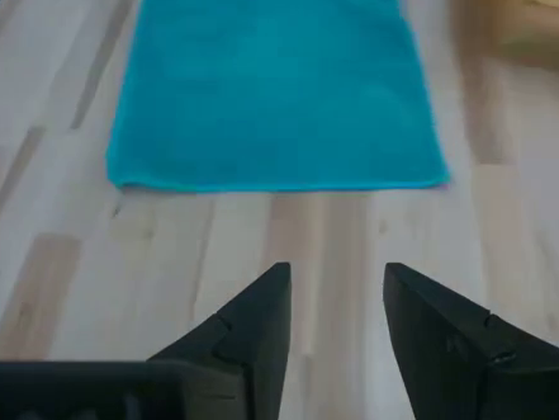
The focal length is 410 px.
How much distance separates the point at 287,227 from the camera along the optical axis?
0.33 metres

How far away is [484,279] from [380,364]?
0.11 meters

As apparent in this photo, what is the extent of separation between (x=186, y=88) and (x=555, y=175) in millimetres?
350

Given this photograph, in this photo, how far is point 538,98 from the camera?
399 millimetres

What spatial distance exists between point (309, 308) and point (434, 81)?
26.5 centimetres

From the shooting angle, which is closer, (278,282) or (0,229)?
(278,282)

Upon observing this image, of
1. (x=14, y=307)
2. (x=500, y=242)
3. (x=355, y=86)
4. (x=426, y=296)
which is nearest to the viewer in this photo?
(x=426, y=296)

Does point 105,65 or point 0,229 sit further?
point 105,65

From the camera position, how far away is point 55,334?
291 millimetres

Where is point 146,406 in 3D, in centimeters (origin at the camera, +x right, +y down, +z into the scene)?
(-1.2, 1.7, 3.7)

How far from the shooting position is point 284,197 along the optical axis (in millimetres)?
343

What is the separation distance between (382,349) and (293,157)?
6.79 inches

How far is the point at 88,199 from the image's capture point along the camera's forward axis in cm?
34.1

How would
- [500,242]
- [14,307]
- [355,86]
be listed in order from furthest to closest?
[355,86], [500,242], [14,307]

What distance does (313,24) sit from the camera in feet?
1.45

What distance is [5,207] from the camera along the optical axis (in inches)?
13.25

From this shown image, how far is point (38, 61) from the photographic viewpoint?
0.41m

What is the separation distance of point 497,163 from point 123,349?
342mm

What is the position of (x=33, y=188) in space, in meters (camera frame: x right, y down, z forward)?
(-0.201, -0.018, 0.345)

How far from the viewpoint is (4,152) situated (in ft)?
1.19

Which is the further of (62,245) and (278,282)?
(62,245)

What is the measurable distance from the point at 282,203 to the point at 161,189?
0.10 meters

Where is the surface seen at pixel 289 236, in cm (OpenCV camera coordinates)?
(0.9, 2.1, 32.7)
